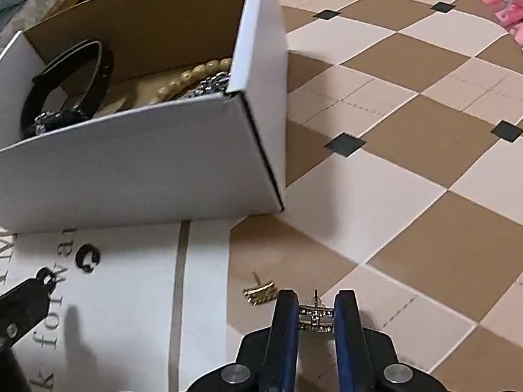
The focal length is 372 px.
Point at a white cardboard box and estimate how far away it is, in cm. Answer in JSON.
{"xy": [126, 172], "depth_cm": 12.8}
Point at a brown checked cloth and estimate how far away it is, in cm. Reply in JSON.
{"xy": [439, 172], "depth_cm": 16.1}
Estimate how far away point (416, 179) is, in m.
0.161
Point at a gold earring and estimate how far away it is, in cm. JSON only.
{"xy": [317, 317], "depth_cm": 13.3}
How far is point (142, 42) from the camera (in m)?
0.200
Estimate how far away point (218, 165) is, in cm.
12.8
